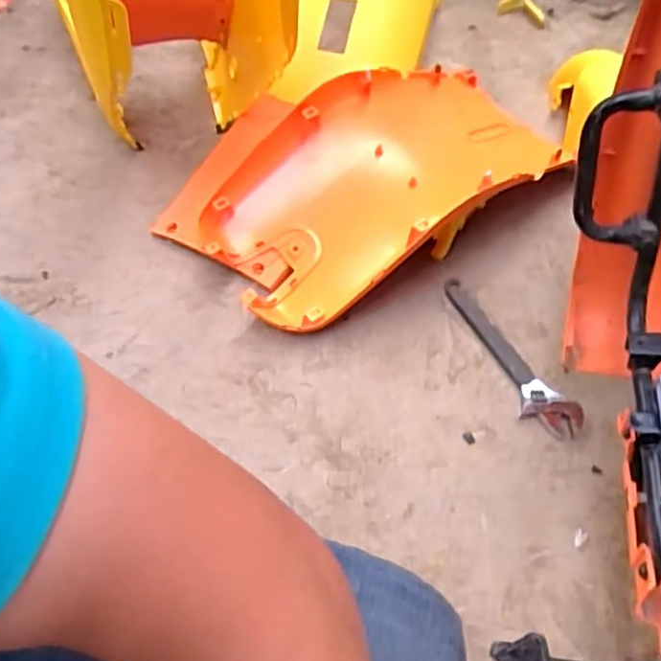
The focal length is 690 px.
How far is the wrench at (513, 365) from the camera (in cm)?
95.5
